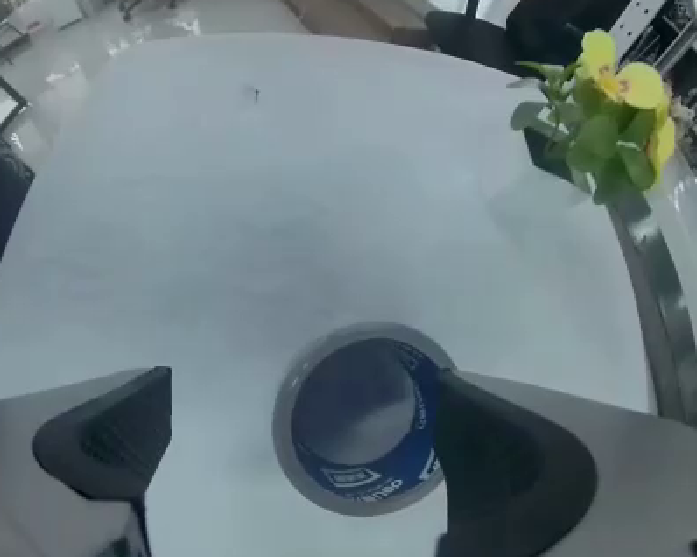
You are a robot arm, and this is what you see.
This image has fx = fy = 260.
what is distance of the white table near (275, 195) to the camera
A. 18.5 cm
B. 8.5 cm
A
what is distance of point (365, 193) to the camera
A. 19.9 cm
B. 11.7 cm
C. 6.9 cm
A
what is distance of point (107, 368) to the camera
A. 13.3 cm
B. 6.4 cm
A
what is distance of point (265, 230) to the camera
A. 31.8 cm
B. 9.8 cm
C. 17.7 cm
C
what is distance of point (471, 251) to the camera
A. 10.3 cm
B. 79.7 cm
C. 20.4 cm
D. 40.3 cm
C
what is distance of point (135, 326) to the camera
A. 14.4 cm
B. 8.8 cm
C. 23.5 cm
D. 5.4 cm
A
